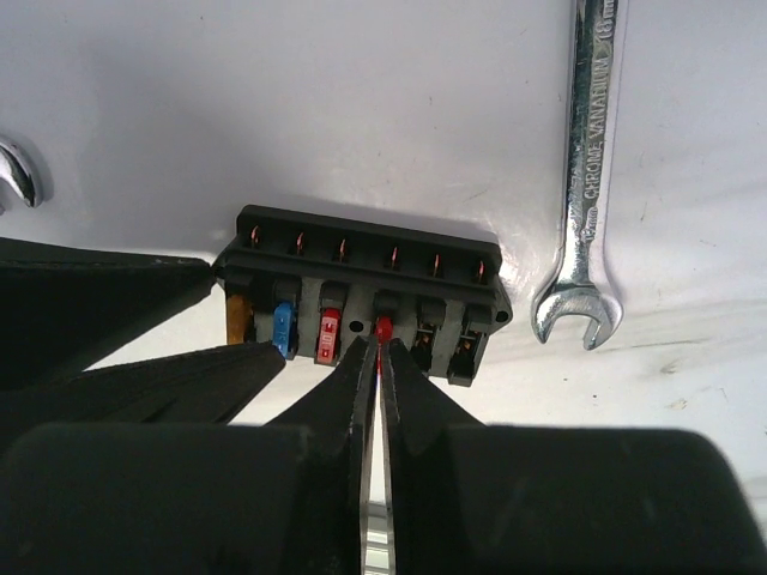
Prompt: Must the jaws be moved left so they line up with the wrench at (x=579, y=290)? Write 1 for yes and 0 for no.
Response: 0

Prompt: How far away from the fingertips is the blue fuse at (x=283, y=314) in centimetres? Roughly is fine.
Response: 3

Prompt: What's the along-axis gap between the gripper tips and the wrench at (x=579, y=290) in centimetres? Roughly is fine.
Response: 3

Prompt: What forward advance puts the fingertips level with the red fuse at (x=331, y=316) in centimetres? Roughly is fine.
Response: 1

